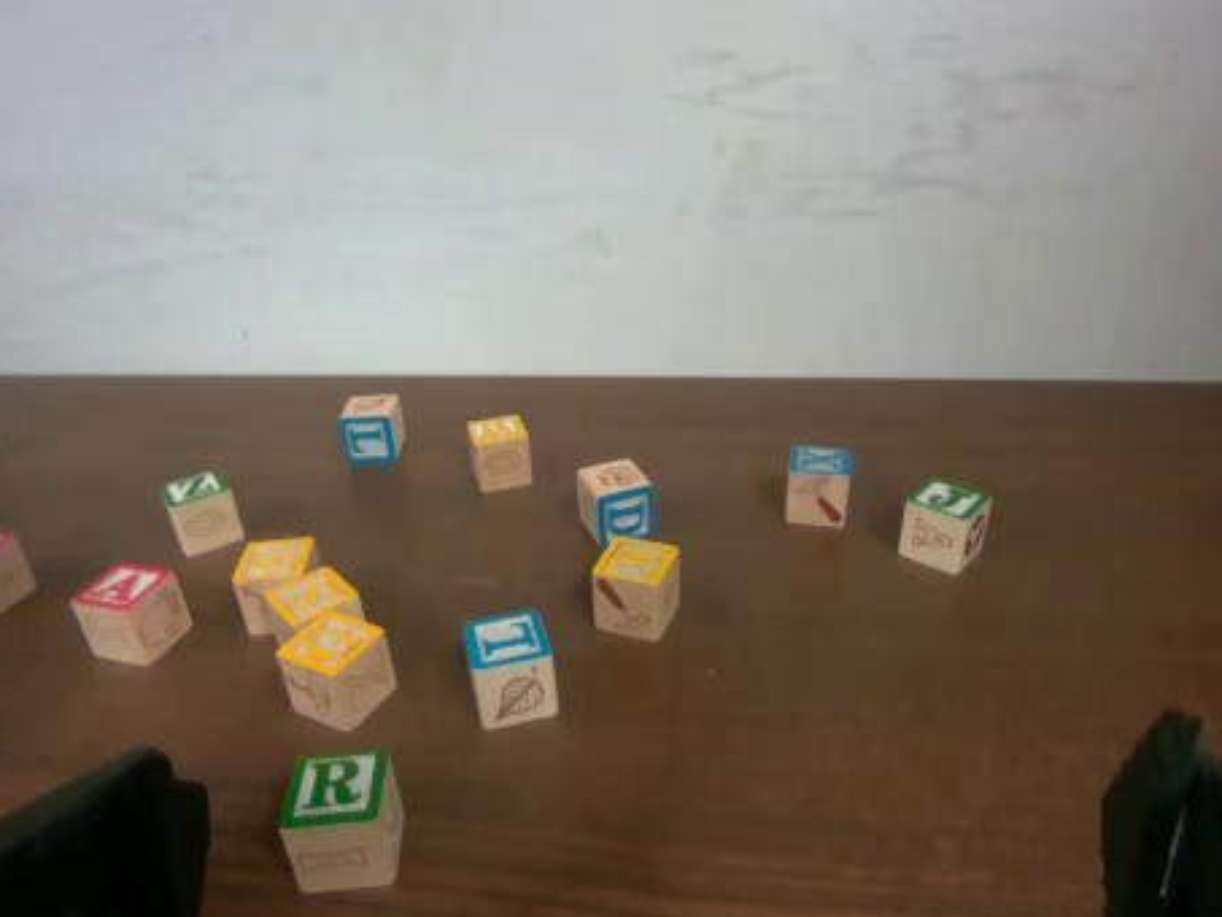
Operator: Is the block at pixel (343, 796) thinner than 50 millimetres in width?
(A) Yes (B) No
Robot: (A) Yes
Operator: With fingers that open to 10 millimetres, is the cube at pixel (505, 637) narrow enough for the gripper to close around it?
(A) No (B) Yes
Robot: (A) No
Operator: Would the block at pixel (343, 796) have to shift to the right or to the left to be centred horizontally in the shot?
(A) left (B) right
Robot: (B) right
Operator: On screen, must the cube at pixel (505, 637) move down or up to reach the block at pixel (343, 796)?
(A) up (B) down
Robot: (B) down
